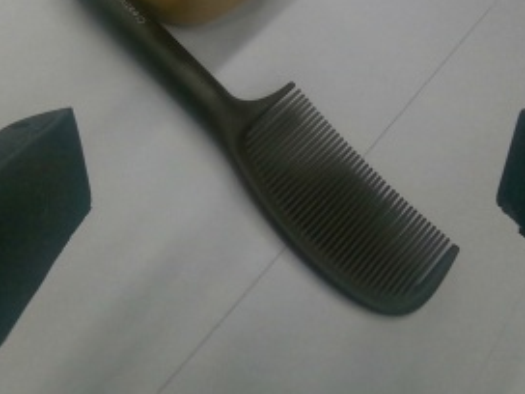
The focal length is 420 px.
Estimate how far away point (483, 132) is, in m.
0.211
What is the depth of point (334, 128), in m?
0.198
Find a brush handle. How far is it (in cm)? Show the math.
Location: (110, 2)
Edges: (131, 49), (157, 23)
Size in the image = √((157 − 131)² + (49 − 23)²) = 37 px
Actual size ≈ 1.6 cm
Distance from the camera = focal length × actual size / size in the image = 420 × 1.6 / 37 = 18.2 cm
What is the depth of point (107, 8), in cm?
18.2
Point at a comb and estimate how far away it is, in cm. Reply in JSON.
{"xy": [352, 228], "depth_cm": 17.9}
